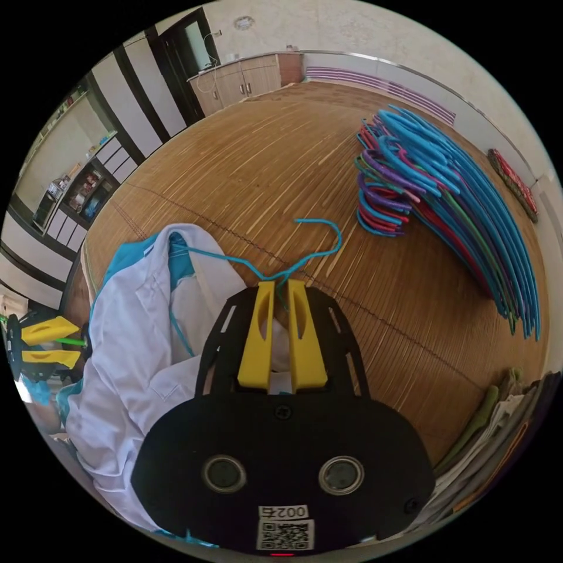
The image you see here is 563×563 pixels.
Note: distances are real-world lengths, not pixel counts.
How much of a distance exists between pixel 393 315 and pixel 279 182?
0.28m

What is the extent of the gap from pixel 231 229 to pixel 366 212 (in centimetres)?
19.3

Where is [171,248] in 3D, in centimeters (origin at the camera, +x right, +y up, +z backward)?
(-17.5, 5.5, -21.7)

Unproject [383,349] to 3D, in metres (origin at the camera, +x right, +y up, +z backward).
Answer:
(0.118, -0.078, -0.164)

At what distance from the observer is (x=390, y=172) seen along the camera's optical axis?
0.11 meters

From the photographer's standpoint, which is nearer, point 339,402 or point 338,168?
point 339,402

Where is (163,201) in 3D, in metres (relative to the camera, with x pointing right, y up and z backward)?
(-0.276, 0.189, -0.290)

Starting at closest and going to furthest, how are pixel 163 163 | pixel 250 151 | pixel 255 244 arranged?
pixel 255 244
pixel 250 151
pixel 163 163

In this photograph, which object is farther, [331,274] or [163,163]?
[163,163]

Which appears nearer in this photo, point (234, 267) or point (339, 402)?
point (339, 402)

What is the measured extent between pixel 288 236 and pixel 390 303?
16.3 centimetres

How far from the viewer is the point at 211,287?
197 millimetres

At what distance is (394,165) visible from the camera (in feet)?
0.32

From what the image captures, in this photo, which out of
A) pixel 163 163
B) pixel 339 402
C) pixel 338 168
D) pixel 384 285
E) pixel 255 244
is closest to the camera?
pixel 339 402

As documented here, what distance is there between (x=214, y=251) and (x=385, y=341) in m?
0.25

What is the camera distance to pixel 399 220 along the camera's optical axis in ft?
0.52

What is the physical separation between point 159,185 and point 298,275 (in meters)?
0.46

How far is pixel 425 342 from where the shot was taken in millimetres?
158

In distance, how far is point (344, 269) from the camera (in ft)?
0.65

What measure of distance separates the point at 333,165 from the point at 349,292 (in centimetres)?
26.0

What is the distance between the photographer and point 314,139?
311 mm

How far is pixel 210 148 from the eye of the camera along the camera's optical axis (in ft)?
1.15

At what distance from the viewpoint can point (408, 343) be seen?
16.2 centimetres
